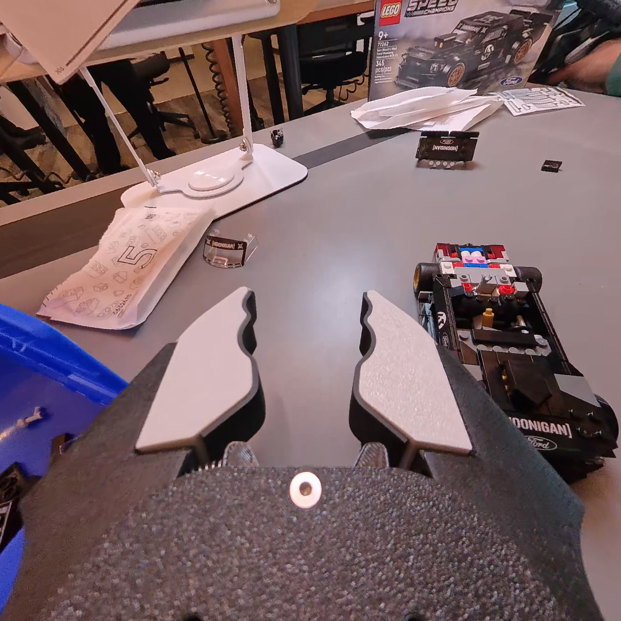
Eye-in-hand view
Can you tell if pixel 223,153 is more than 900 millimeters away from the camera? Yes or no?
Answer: no
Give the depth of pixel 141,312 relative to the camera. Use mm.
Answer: 219 millimeters.
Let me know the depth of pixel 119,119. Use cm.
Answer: I'd estimate 295.7 centimeters.
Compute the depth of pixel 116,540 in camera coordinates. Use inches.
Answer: It's 1.7 inches away.
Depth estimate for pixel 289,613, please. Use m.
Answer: About 0.036 meters from the camera.
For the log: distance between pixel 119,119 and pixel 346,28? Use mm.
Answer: Just about 2877 millimeters.
